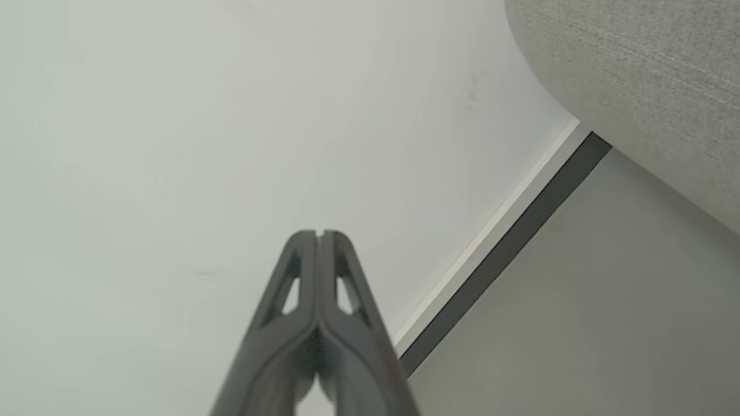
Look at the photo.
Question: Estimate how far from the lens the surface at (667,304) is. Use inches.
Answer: About 21.7in.

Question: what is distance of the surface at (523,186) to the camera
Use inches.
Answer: About 26.8in.

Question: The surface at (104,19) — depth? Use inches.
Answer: About 19.1in.

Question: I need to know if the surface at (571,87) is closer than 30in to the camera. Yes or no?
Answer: Yes.

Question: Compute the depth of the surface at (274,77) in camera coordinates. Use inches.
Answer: About 21.6in.

